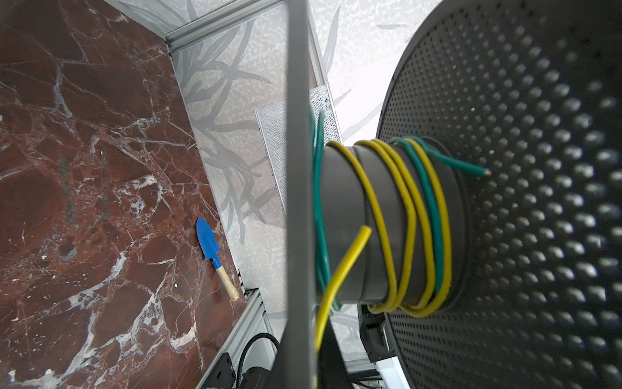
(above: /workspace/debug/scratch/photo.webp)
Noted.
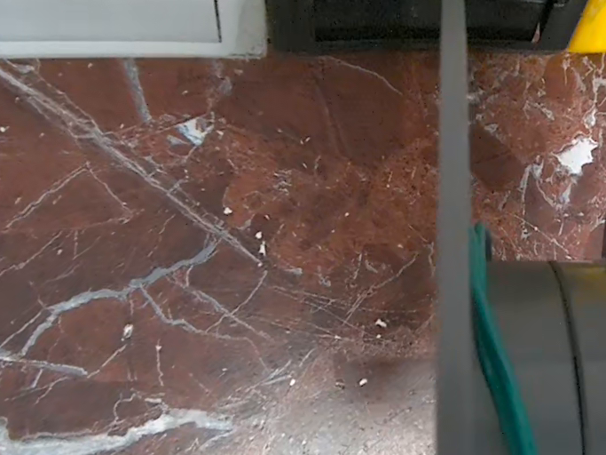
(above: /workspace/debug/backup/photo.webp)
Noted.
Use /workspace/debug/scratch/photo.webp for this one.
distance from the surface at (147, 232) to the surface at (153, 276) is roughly 0.075 meters
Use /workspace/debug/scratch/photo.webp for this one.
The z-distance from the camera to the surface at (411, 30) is 0.542 meters.
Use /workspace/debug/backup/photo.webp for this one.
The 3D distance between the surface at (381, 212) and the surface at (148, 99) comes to 0.103 meters.
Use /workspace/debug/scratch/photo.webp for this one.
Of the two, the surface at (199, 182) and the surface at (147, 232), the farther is the surface at (199, 182).
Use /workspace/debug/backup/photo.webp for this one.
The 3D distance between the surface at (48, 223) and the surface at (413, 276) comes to 0.146 meters.
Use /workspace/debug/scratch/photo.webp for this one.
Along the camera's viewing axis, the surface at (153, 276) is 0.385 meters out.
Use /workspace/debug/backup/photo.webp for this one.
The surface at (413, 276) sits 0.270 meters from the camera.
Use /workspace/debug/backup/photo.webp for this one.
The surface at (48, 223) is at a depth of 0.261 meters.
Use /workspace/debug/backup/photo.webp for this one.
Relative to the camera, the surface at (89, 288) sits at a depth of 0.265 meters.
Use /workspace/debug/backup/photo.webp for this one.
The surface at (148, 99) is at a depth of 0.256 meters.
